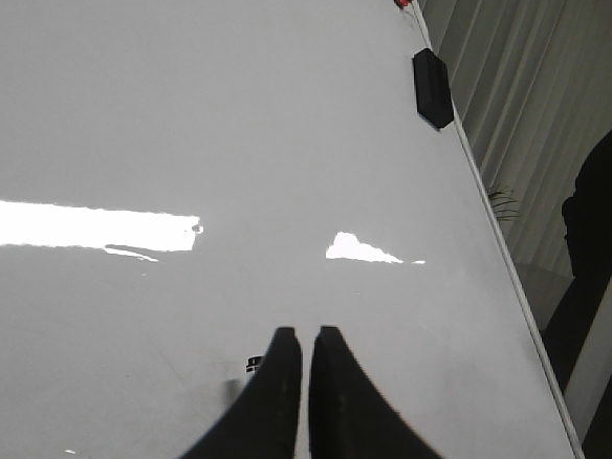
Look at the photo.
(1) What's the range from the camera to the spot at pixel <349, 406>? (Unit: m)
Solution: 0.082 meters
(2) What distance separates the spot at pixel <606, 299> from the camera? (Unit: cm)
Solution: 62.3 centimeters
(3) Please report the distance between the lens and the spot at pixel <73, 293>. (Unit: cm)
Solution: 29.5 centimeters
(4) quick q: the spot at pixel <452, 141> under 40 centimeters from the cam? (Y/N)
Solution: N
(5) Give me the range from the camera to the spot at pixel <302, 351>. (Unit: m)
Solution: 0.099 meters
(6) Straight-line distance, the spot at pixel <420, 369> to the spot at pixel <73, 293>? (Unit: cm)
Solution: 32.1 centimeters
